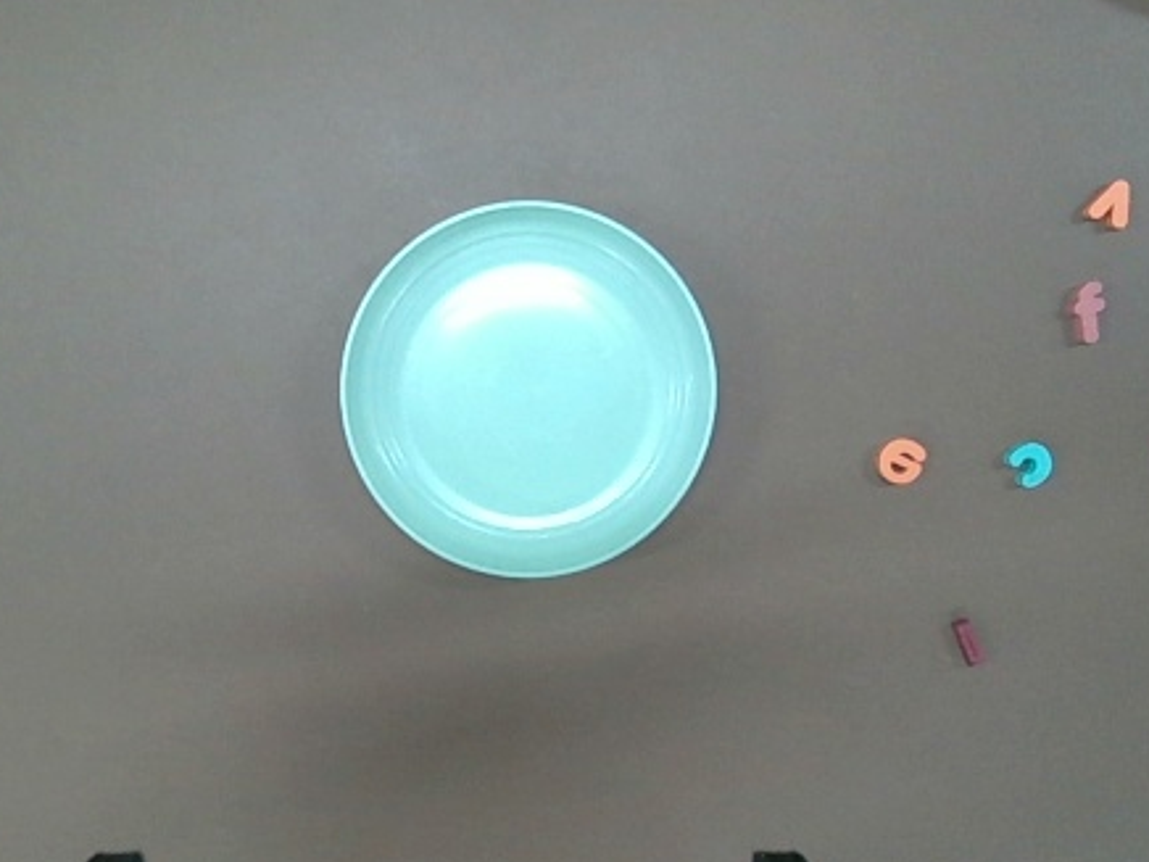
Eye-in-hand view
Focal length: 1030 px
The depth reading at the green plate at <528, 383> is 55.5 cm.
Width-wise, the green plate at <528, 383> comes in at 19.6 cm.
